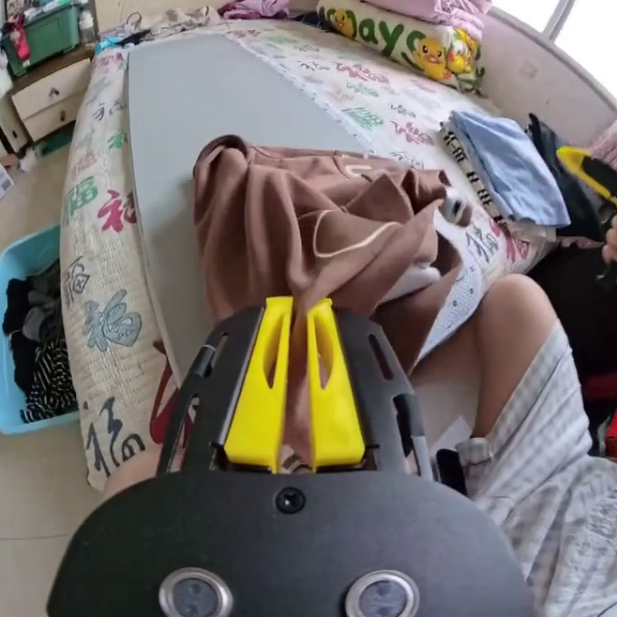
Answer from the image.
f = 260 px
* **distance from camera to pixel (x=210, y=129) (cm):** 45.0
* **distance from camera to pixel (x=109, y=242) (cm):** 33.1
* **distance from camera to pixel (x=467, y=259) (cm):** 44.4
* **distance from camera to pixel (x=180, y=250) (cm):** 33.0
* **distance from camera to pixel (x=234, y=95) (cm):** 52.8
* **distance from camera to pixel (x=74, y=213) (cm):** 34.7
